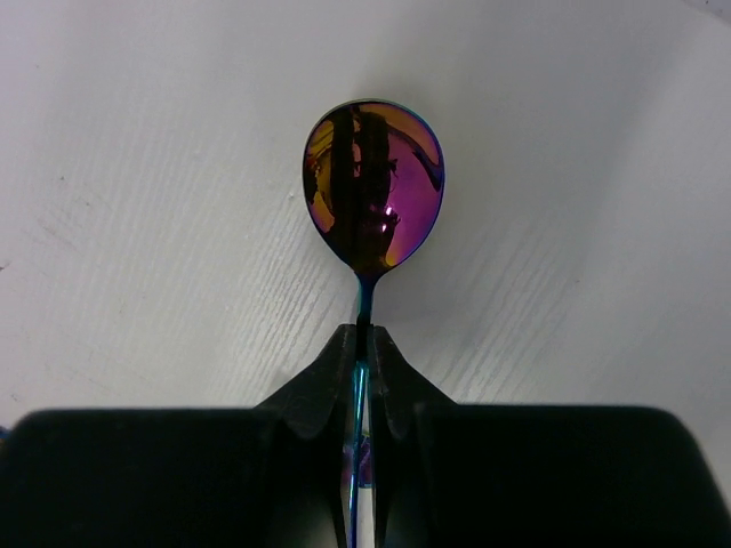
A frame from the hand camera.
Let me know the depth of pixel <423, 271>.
0.152 m
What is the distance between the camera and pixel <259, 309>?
0.161 m
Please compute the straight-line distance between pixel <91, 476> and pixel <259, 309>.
0.131 m
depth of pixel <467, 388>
0.161 m
